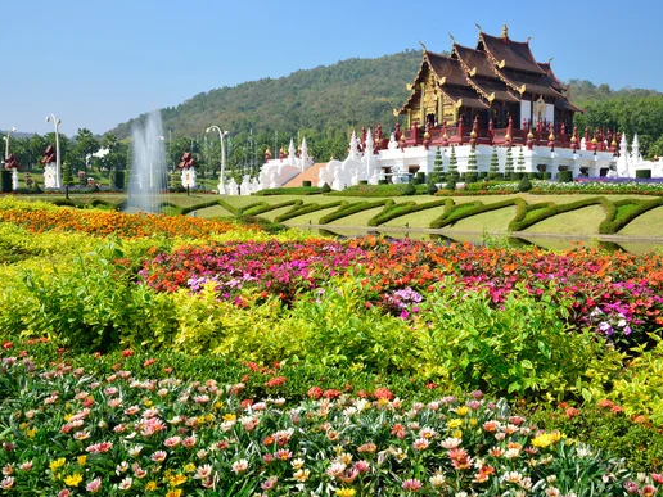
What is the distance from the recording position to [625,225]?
19.5 meters

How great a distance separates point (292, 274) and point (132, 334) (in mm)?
2257

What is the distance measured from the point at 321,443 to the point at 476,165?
3538cm

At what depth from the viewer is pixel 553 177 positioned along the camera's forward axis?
39.5 m

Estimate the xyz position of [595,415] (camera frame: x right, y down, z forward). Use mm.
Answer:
(1486, 940, 3421)

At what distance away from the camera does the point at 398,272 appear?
6731 millimetres

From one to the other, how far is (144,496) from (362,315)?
272 centimetres

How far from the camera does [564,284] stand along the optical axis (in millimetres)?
6116

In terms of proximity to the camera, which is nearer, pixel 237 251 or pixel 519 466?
pixel 519 466

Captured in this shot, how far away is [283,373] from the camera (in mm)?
3922

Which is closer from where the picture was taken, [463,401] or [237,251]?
[463,401]

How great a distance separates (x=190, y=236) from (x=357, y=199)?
18545 millimetres

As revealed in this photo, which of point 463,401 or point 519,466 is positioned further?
point 463,401

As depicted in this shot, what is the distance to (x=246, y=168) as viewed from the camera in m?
78.6

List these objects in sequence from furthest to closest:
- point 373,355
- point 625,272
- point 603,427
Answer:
point 625,272, point 373,355, point 603,427

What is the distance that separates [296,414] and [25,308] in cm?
321

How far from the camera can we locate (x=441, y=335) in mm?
4049

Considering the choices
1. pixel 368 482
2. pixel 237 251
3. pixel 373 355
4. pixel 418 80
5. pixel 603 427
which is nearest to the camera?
pixel 368 482

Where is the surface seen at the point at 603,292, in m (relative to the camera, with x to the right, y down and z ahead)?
(2.61, 0.42, 5.84)

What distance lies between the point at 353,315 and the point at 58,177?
152 feet

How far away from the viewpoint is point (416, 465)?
2612mm

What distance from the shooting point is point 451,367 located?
4019 millimetres

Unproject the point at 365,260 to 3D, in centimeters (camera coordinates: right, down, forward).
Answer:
(43, 15, 767)
